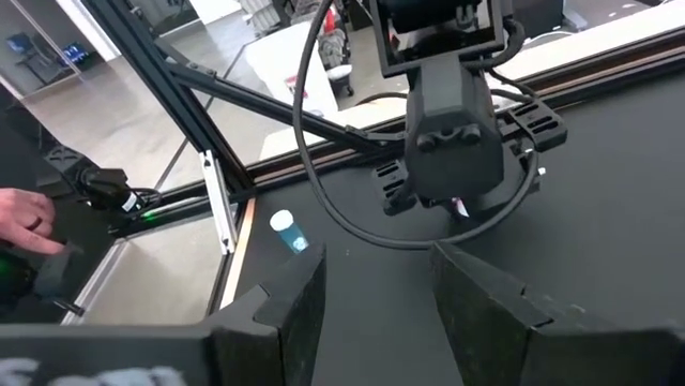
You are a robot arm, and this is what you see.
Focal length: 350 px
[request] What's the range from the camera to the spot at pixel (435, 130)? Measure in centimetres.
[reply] I'd say 20.2 cm.
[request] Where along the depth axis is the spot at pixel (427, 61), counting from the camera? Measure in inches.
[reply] Looks like 8.5 in.
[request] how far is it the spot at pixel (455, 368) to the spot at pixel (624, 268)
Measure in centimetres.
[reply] Close to 17.0 cm.
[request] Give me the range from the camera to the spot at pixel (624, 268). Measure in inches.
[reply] Roughly 11.6 in from the viewpoint.
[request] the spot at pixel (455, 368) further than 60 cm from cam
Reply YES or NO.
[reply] NO.
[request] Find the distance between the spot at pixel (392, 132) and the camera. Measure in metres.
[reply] The spot at pixel (392, 132) sits about 0.542 m away.
